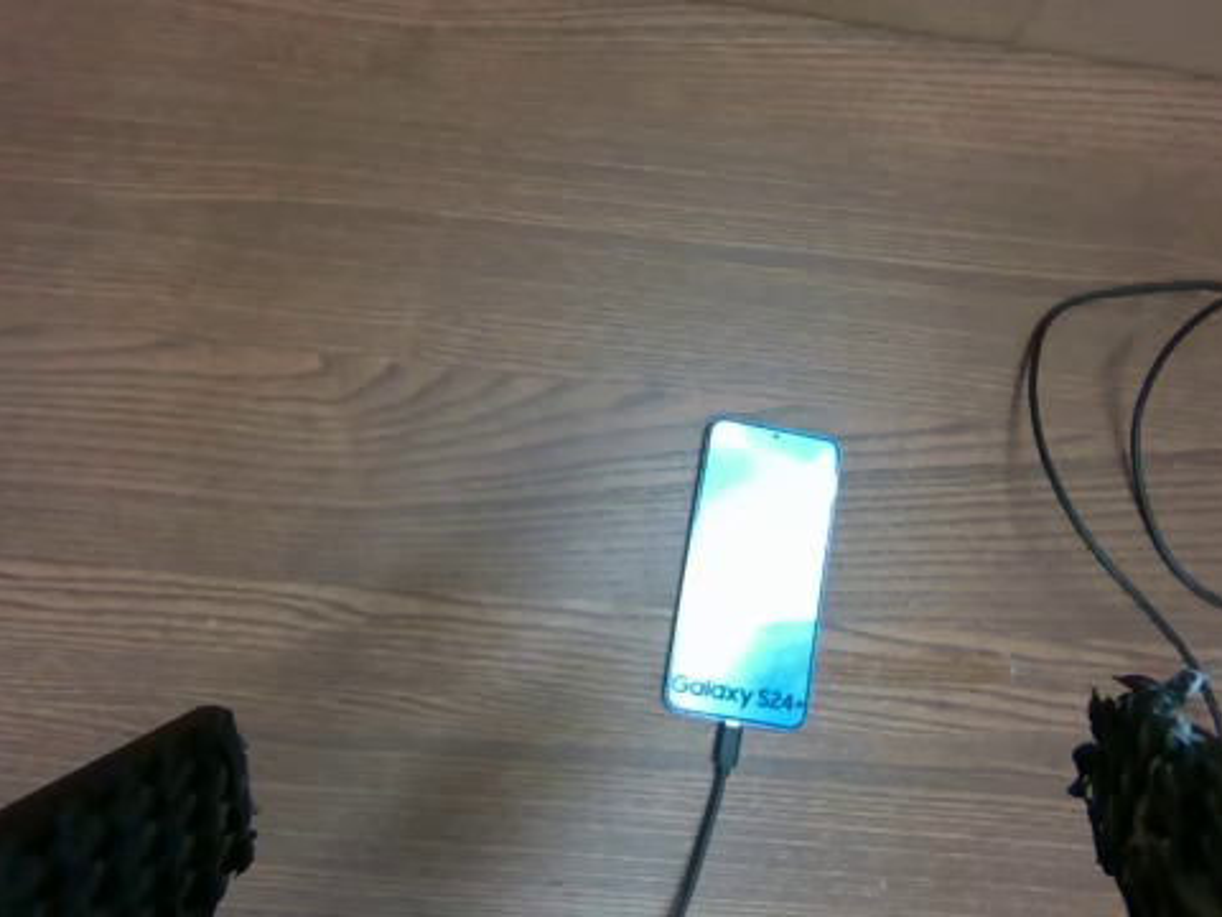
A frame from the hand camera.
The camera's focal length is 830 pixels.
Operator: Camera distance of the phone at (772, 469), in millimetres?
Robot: about 453 millimetres
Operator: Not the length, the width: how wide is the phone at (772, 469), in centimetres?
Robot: about 7.6 centimetres
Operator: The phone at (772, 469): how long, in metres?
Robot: about 0.156 metres
